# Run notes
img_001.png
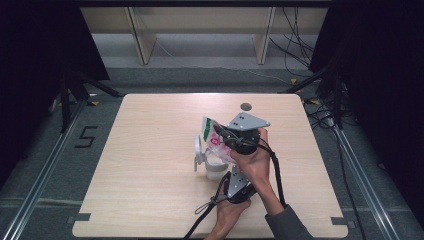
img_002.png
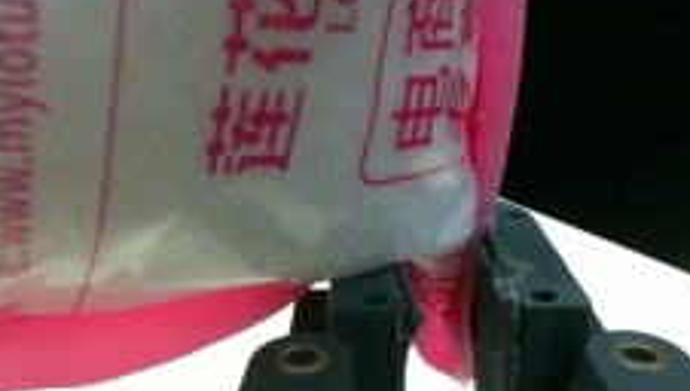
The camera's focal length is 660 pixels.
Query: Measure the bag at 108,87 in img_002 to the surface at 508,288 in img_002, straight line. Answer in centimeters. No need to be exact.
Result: 5 centimetres
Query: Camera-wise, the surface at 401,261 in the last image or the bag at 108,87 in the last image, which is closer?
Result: The bag at 108,87 in the last image
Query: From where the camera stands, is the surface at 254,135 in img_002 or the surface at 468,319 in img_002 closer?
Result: The surface at 254,135 in img_002
